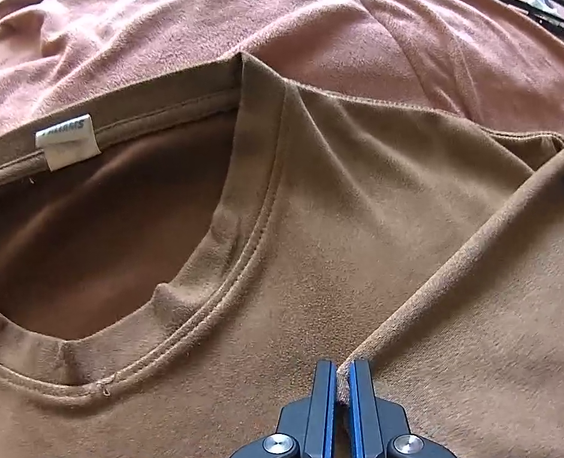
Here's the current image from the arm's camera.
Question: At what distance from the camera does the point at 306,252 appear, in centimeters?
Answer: 13.9 centimeters

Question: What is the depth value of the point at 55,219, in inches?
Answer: 5.2 inches

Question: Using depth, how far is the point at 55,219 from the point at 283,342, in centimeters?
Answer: 10.4 centimeters

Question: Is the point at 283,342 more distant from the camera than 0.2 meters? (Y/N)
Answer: N

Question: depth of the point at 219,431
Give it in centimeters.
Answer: 10.3 centimeters

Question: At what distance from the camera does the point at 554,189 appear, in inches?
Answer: 6.3 inches

